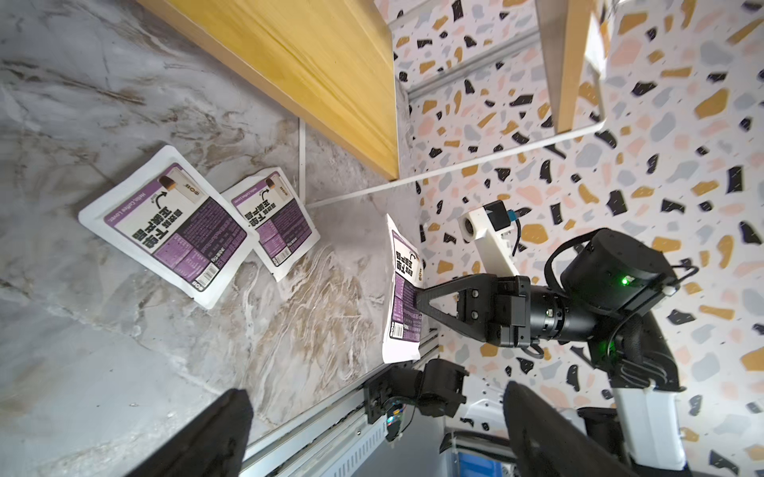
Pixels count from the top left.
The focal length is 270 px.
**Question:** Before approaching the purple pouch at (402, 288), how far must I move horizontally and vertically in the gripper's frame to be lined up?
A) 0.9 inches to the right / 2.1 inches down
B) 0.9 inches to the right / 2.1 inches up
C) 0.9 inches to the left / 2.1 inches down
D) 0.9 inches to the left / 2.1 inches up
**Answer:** A

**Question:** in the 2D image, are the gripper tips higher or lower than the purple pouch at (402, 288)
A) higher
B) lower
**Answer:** B

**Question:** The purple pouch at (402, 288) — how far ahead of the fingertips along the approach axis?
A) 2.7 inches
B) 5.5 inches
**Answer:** B

